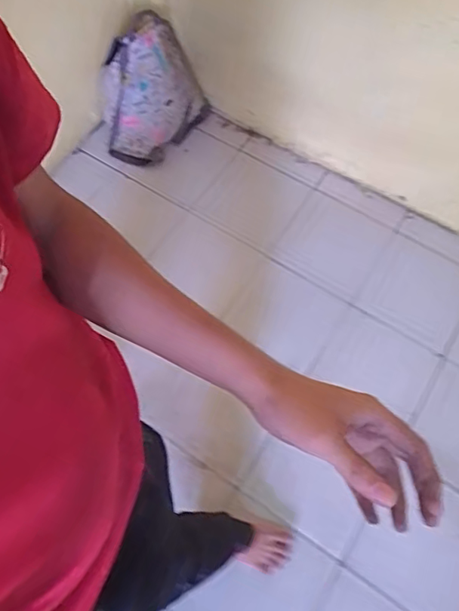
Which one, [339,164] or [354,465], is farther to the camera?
[339,164]

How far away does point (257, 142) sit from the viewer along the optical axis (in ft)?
5.66

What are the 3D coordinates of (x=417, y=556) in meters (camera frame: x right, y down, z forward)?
(0.447, 0.593, 1.285)

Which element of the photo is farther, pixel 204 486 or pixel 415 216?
pixel 415 216

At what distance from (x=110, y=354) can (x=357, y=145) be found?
4.040 feet

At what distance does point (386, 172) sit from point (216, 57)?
24.79 inches

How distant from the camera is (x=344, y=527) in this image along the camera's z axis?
1.27 meters

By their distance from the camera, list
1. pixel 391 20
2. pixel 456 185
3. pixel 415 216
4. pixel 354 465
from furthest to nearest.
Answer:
pixel 415 216
pixel 456 185
pixel 391 20
pixel 354 465

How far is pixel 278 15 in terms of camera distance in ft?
4.41

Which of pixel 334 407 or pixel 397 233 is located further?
pixel 397 233

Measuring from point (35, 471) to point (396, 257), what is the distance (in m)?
1.42

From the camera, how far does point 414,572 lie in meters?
1.27

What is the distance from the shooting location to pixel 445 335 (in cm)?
147.5

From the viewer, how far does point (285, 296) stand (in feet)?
5.18

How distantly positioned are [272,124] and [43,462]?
4.949 feet

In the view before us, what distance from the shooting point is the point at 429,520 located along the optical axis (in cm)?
38.1

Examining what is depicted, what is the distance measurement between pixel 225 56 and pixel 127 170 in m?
0.47

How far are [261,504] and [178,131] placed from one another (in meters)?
1.14

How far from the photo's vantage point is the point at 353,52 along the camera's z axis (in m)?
1.29

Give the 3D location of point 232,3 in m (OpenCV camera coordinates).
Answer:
(0.009, -0.829, 1.381)

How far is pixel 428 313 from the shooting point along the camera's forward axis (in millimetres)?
1493

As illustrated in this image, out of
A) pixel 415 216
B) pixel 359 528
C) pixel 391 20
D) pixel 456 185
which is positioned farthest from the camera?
pixel 415 216

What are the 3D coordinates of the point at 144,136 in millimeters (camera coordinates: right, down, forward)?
(-265, -530, 1622)
